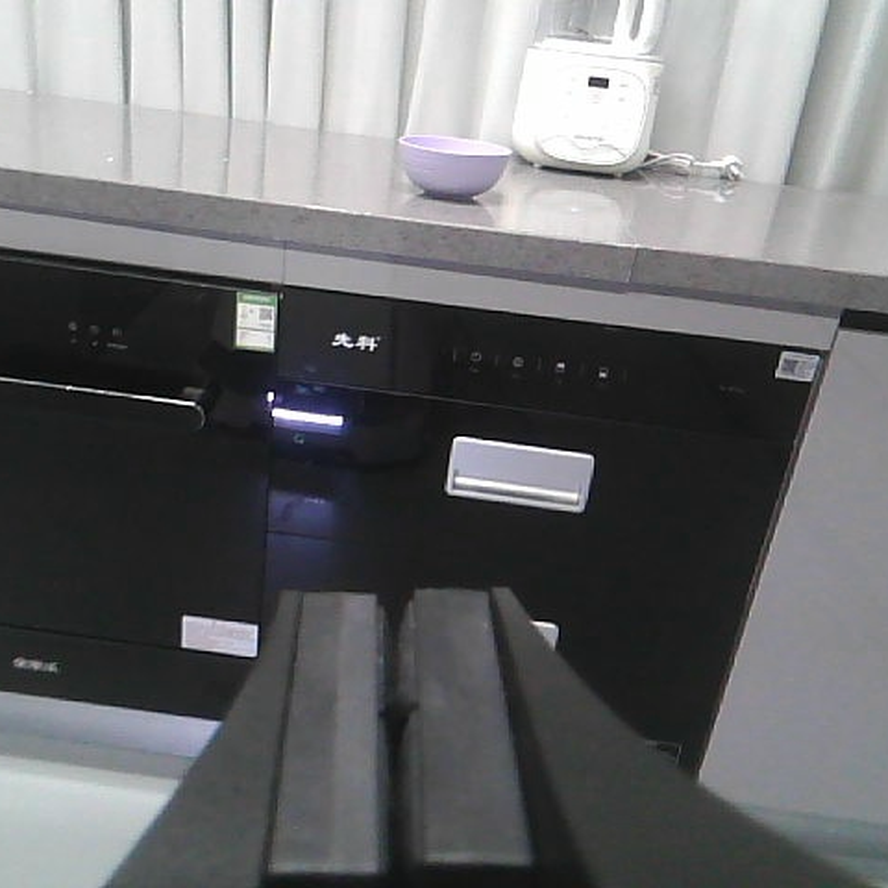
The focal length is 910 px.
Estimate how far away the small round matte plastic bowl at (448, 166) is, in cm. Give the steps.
Real span ≈ 11.2 cm
Endpoints: (403, 160), (500, 174)
Span in the image = √((500 - 403)² + (174 - 160)²) = 98 px
Distance = focal length × real span / span in the image = 910 × 11.2 / 98 = 104.0 cm
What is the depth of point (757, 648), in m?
1.119
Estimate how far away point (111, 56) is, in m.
1.538
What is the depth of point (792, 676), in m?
1.130
